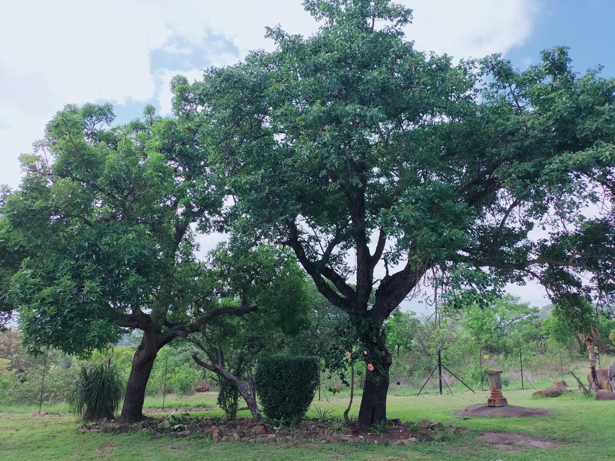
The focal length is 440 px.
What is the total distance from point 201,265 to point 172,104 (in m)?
4.62

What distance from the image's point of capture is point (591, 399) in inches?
525

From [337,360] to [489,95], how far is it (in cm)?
579

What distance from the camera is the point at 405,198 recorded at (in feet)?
23.2

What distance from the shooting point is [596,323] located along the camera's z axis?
10820mm

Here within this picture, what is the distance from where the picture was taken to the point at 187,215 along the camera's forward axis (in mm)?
9594

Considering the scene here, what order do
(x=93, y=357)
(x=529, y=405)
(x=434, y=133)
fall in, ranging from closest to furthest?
1. (x=434, y=133)
2. (x=529, y=405)
3. (x=93, y=357)

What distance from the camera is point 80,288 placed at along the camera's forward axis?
22.4ft

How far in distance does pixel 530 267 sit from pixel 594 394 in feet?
25.3

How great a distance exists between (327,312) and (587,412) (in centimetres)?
1072

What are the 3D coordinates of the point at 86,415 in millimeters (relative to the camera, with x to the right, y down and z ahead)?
(-5526, 4634, 10914)

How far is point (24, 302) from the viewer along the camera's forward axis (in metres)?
6.64

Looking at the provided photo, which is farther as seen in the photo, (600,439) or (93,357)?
(93,357)

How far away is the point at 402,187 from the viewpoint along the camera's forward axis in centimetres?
768

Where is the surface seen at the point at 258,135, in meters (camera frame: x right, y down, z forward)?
(-0.99, -1.91, 8.84)

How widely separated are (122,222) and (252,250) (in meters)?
3.44

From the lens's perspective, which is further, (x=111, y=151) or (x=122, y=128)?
(x=122, y=128)

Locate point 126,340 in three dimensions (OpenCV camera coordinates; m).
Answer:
(-14.02, 8.56, 33.88)

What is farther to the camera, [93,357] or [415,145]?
[93,357]

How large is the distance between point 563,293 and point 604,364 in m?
18.0

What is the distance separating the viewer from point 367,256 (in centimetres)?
949

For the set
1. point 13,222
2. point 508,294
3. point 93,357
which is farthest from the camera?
point 508,294

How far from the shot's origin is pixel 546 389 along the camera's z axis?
1496cm
